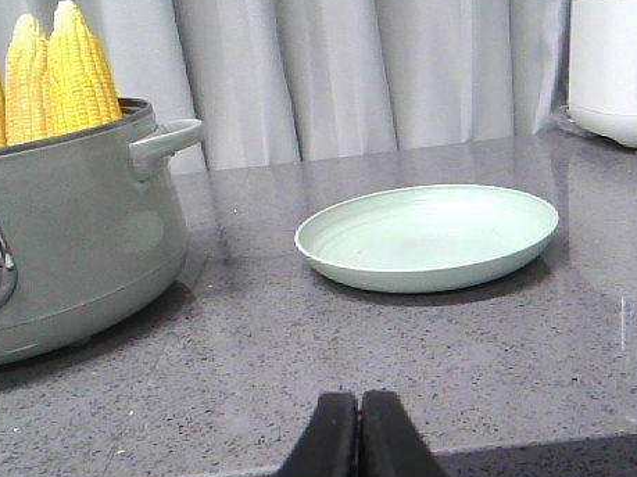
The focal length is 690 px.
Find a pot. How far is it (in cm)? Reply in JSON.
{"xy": [49, 237], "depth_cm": 40.1}
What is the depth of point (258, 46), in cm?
85.3
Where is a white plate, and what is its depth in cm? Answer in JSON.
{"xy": [444, 236], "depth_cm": 55.7}
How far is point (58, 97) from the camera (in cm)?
50.0
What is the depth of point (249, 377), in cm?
39.7
